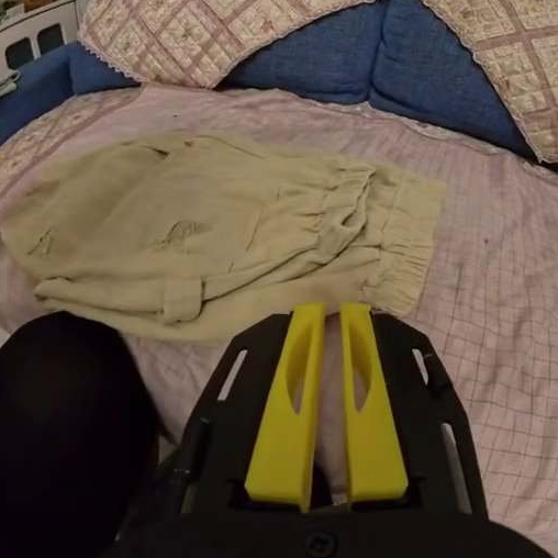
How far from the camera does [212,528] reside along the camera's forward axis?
4.5 cm

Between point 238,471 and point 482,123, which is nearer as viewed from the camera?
point 238,471

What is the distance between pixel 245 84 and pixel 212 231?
0.578 m

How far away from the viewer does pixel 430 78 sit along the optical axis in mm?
522

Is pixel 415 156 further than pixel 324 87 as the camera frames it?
No

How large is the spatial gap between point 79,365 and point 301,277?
0.231 m

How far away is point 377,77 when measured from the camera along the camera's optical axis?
2.024ft

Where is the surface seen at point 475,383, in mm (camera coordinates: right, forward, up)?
(183, 238, -98)

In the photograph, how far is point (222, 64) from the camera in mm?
670

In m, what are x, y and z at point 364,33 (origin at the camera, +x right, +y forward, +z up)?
(0.162, 0.566, 0.571)

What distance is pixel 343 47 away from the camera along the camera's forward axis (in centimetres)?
58.5

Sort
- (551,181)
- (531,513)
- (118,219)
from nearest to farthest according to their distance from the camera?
(531,513)
(118,219)
(551,181)

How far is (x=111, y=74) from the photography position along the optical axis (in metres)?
0.816

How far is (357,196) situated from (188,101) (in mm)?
572

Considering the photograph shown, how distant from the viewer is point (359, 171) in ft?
1.214

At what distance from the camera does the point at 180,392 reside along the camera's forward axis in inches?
11.45

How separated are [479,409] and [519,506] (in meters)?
0.110

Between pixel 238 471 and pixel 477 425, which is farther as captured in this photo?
pixel 477 425

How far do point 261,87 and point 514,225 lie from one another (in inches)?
26.02

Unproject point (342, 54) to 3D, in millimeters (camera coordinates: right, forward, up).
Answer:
(118, 594, 518)

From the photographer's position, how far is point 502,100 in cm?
45.1

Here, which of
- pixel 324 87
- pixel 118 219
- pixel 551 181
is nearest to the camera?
pixel 118 219

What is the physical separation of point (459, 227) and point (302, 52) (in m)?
0.549
